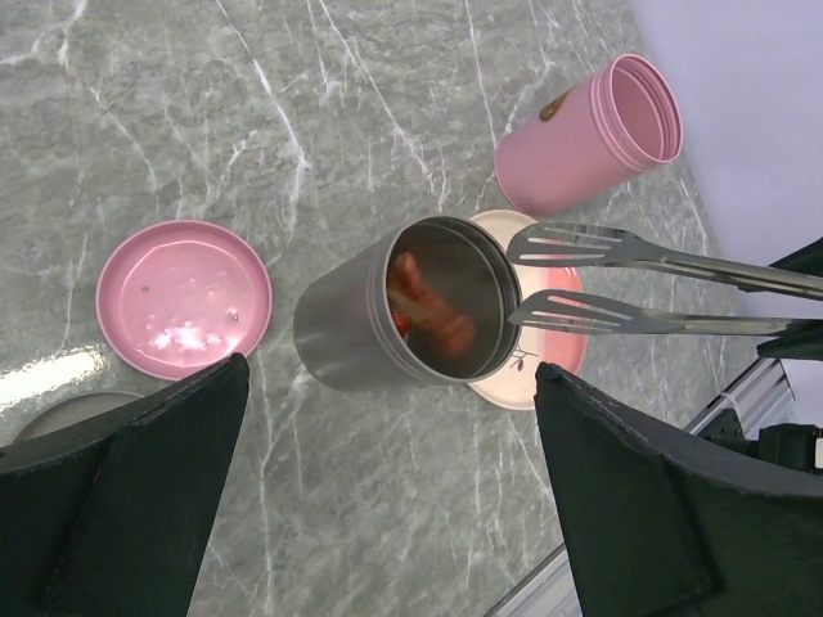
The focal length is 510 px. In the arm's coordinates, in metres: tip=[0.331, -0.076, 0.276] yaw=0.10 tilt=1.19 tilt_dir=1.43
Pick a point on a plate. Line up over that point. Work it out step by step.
Plate: at (184, 288)
Where the gripper would land: (222, 409)
Offset right in the picture ≈ -0.037 m
Offset up in the picture ≈ 0.084 m
Picture right, in the arm's axes = (cos(yaw), sin(yaw)) = (cos(0.10), sin(0.10)) = (0.995, 0.100)
Picture up, in the arm's axes = (-sin(yaw), cos(yaw)) = (-0.100, 0.995)
Move = offset right · picture right + offset up · picture up = -0.037 · (0.995, 0.100) + 0.084 · (-0.100, 0.995) = (-0.045, 0.080) m
New position = tip + move = (0.331, -0.076) + (-0.045, 0.080) = (0.286, 0.004) m
Distance to move = √((-0.045)² + 0.080²) = 0.092 m
Lined up already (within 0.02 m)? 0.092 ≥ 0.02, so no
